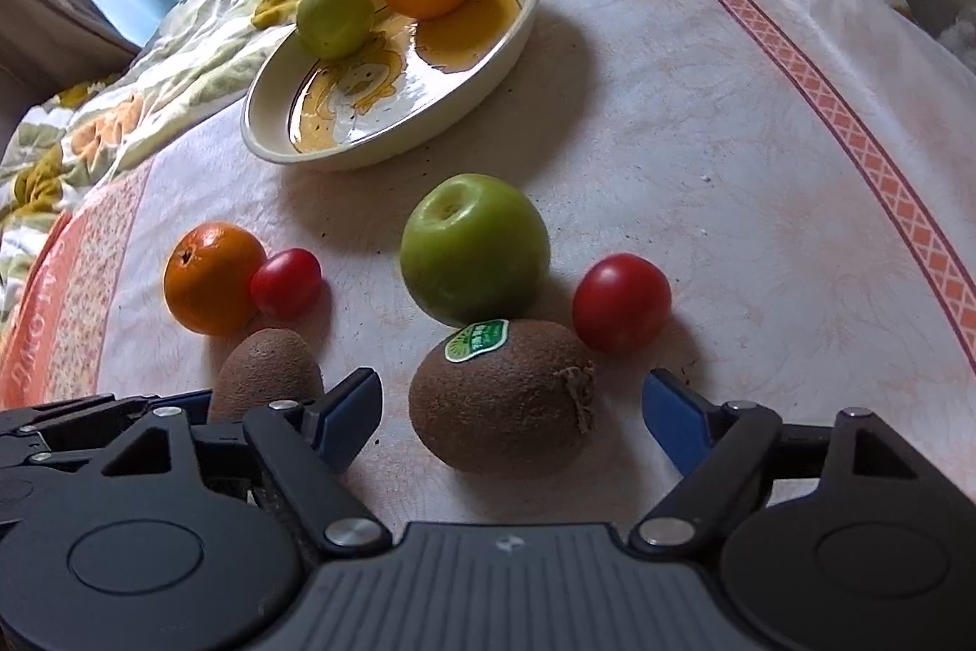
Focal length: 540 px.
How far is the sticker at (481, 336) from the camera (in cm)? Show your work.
Actual size ≈ 1.8 cm
Edge pixels: (445, 351), (507, 327)
Apparent size = sqrt((507 - 445)^2 + (351 - 327)^2) = 66 px
Distance = focal length * actual size / apparent size = 540 * 1.8 / 66 = 14.7 cm
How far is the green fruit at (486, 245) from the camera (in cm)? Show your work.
Actual size ≈ 5.1 cm
Edge pixels: (400, 259), (547, 236)
Apparent size = sqrt((547 - 400)^2 + (259 - 236)^2) = 149 px
Distance = focal length * actual size / apparent size = 540 * 5.1 / 149 = 18.5 cm
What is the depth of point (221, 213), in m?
0.309
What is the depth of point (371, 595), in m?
0.046
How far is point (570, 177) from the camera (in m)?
0.223
